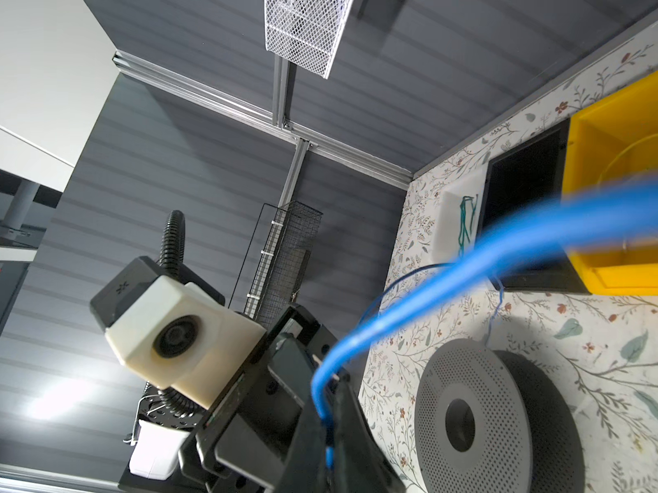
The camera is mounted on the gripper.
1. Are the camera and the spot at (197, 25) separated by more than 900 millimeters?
No
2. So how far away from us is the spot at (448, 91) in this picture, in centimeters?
57.1 centimeters
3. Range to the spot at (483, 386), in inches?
13.1 inches
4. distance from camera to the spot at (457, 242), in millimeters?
523 millimeters
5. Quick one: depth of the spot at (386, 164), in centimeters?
92.9 centimeters
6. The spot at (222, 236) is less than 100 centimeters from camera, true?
Yes
